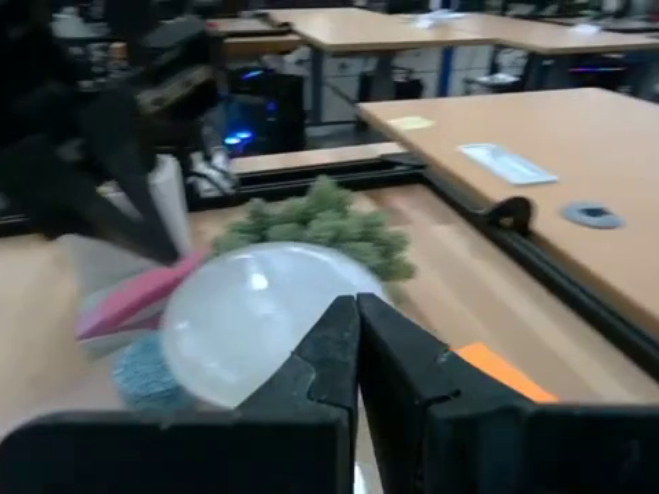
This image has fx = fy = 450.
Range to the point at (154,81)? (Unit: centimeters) 22.6 cm.
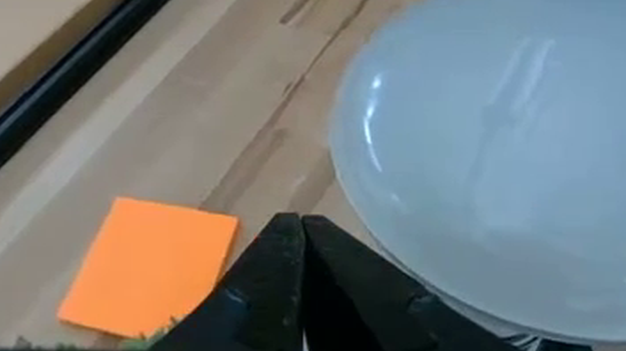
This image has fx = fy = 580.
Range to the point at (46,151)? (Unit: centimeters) 34.7 cm.
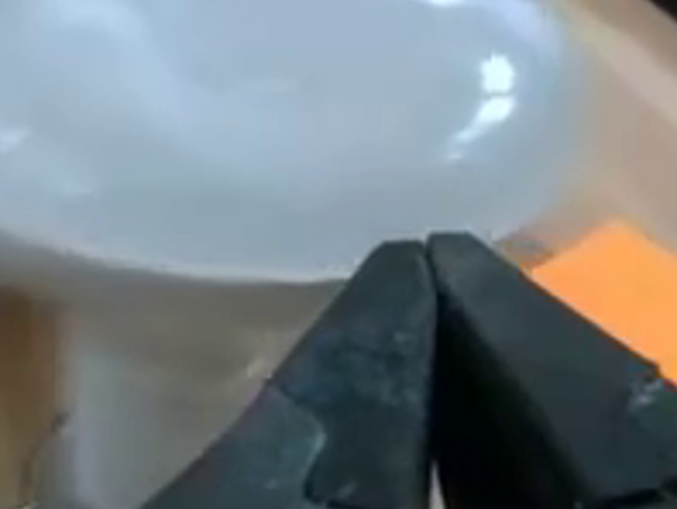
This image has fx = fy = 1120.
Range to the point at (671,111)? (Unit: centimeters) 42.6 cm.
